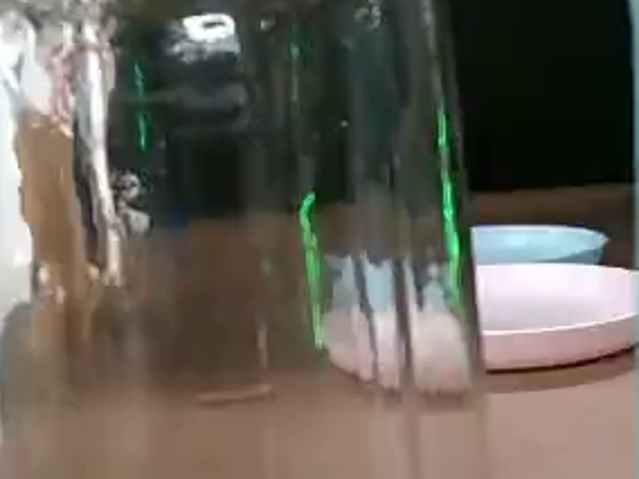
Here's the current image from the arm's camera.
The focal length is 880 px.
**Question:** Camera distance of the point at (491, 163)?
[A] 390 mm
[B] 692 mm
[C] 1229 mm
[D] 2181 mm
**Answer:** C

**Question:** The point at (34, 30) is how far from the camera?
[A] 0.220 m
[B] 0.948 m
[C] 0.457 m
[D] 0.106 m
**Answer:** D

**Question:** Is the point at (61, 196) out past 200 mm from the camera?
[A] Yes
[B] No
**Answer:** B

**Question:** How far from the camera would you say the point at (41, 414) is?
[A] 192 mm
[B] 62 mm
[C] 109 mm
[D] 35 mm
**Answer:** C

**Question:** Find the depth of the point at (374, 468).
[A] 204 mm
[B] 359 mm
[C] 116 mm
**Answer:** C

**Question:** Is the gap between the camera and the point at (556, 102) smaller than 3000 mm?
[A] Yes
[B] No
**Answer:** A

